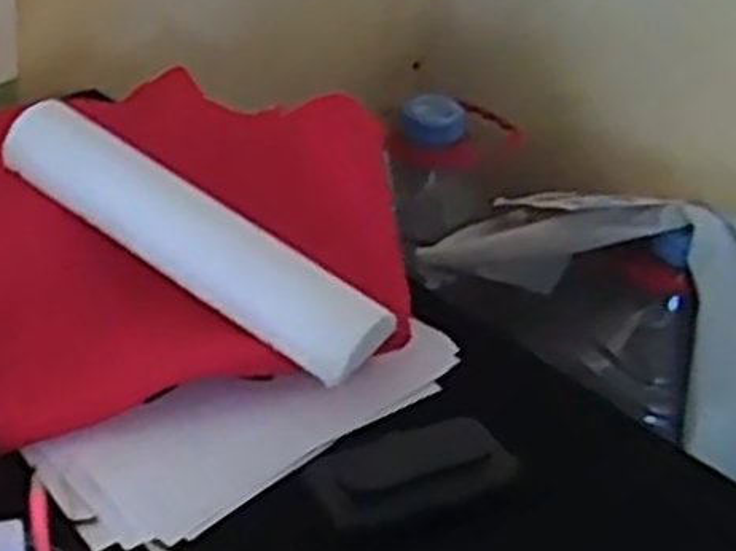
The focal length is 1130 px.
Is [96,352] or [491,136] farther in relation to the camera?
[491,136]

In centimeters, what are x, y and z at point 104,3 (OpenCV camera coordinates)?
(-20.2, -20.9, 85.3)

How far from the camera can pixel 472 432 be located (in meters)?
0.565

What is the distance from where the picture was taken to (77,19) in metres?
0.853

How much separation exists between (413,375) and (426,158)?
500 mm

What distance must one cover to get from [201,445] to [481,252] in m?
0.426

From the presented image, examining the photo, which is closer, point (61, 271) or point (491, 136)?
point (61, 271)

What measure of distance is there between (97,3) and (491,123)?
37.8 cm

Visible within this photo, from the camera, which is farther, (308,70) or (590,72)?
(308,70)

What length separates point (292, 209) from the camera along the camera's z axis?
2.043 feet

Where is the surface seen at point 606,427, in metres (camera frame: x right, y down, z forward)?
(0.126, 0.081, 0.613)

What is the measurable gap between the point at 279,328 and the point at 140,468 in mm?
102

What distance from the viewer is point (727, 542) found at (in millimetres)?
589

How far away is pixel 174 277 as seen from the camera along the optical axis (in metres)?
0.603

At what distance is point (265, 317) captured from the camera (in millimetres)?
584

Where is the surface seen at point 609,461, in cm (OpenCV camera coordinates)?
(12.6, 9.7, 60.2)

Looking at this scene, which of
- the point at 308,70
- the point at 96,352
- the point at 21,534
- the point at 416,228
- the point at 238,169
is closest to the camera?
the point at 21,534

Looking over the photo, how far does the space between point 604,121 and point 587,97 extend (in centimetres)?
2.9

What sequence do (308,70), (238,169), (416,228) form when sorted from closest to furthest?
(238,169) < (416,228) < (308,70)

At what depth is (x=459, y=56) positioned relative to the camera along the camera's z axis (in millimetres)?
1285

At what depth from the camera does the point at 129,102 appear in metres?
0.724

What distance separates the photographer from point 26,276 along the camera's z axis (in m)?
0.581

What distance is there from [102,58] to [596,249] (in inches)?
16.24
